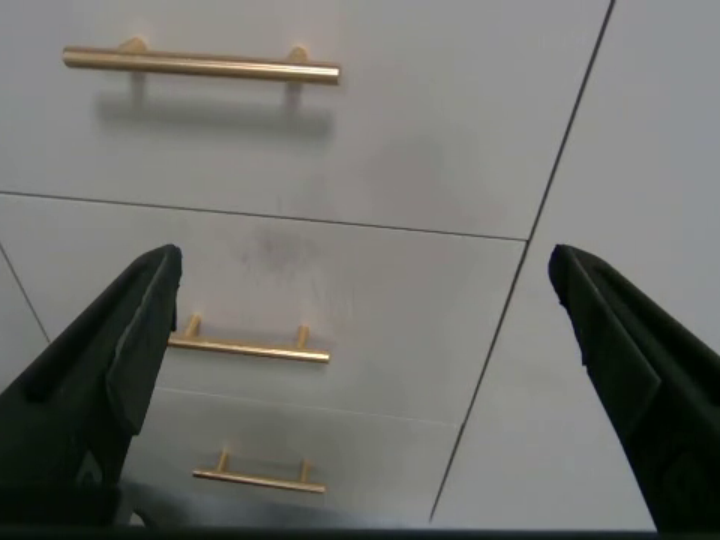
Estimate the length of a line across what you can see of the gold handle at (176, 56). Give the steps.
Actual span ≈ 13.9 cm
Edges: (65, 49), (339, 67)
Span in pixels = sqrt((339 - 65)^2 + (67 - 49)^2) = 275 px
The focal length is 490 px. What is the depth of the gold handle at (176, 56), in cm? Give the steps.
Depth = focal length * actual span / span in pixels = 490 * 13.9 / 275 = 24.8 cm
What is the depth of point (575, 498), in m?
0.57
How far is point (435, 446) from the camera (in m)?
0.51
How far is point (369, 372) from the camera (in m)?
0.44
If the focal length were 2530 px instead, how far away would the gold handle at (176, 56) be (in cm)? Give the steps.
Depth = focal length * actual span / span in pixels = 2530 * 13.9 / 275 = 127.9 cm
